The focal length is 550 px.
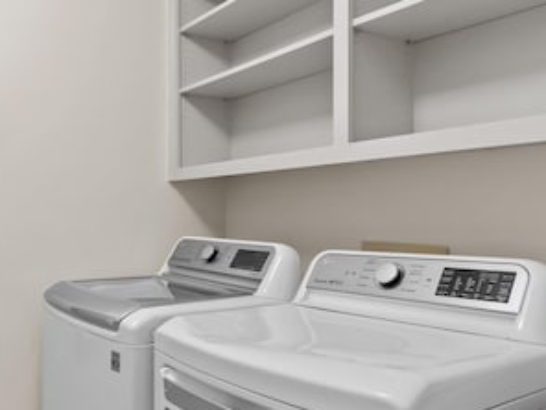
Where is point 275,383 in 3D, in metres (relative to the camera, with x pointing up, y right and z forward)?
(-0.30, 0.00, 0.95)

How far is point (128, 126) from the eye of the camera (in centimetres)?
220

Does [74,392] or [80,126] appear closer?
[74,392]

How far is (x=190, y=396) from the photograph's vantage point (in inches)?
44.2

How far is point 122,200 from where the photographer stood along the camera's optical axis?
2.17 meters

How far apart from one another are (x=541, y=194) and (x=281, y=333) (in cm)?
78

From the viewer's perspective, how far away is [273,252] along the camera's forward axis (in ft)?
5.94

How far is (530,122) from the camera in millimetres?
1248

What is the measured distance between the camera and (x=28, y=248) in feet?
6.24

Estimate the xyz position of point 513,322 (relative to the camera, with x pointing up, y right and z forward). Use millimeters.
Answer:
(-238, 463, 1235)

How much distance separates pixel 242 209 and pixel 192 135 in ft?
1.29

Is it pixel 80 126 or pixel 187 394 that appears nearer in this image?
pixel 187 394

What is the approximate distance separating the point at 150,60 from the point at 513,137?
4.92ft

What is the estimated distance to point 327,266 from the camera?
5.41 feet

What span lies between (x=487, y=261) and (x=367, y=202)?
621mm

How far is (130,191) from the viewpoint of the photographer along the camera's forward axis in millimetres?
2198

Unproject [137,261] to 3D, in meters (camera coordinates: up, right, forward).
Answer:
(-0.24, -0.57, 2.21)

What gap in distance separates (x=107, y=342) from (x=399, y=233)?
3.22ft

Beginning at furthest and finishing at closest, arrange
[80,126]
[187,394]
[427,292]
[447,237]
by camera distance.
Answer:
[80,126]
[447,237]
[427,292]
[187,394]

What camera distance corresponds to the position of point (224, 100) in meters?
2.46

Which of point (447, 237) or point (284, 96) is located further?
point (284, 96)

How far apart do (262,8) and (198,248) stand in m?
0.92

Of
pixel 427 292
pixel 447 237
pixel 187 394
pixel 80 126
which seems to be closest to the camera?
pixel 187 394
